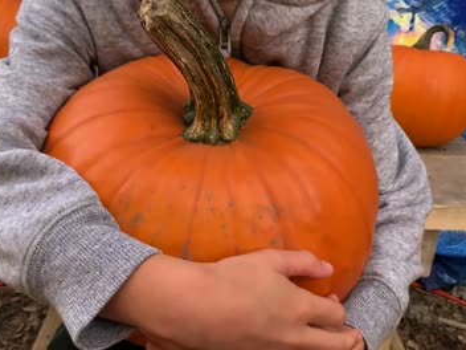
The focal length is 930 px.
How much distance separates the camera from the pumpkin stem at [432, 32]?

1.97 meters

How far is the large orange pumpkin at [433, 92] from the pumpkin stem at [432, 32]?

0.14 meters

